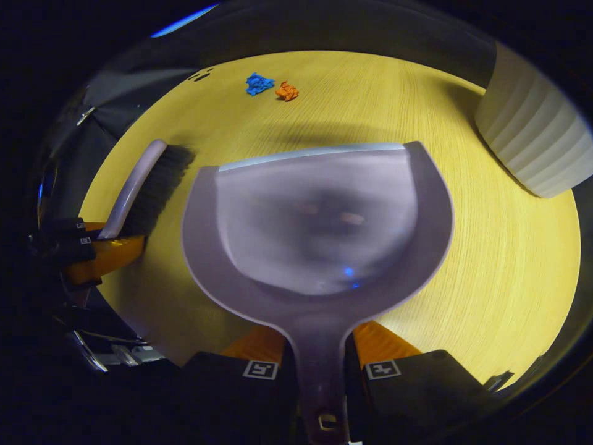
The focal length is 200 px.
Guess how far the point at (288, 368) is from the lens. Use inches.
~2.8 in.
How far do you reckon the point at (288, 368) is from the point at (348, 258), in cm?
~9.9 cm.
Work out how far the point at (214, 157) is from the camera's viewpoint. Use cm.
~20.5 cm.
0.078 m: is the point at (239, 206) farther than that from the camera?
Yes.
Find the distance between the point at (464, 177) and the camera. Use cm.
~13.9 cm.
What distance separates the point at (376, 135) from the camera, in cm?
~17.4 cm.
